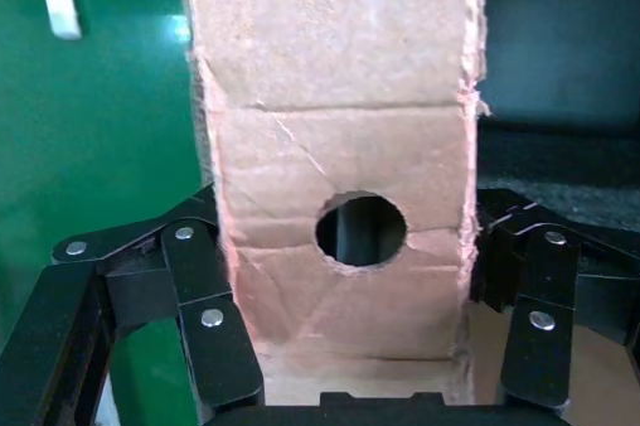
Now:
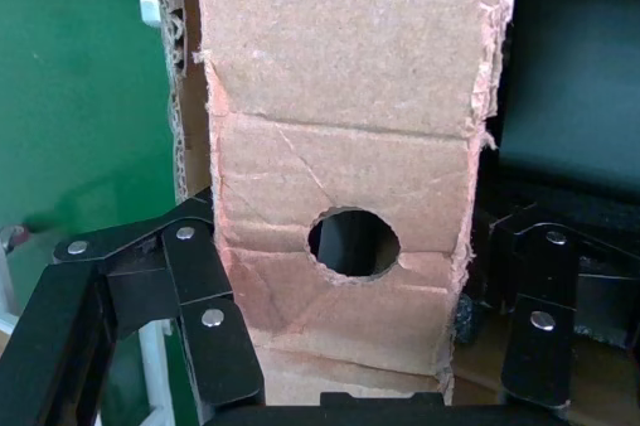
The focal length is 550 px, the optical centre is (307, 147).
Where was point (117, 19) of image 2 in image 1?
[23, 36]
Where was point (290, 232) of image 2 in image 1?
moved
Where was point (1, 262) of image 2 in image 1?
out of view
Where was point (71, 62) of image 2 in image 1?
out of view
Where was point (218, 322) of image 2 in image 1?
on the gripper
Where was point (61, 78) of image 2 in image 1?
out of view
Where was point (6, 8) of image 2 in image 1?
out of view
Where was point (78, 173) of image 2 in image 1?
out of view
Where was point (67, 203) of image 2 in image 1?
out of view
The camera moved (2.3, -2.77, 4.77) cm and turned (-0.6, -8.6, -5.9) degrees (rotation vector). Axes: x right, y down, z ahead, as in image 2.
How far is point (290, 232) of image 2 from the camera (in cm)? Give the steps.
Same point in image 1: it moved, so can't triangulate
Estimated depth ≈ 11.7 cm
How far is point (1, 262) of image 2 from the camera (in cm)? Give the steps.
Same point in image 1: out of view, so can't triangulate
Estimated depth ≈ 183.6 cm
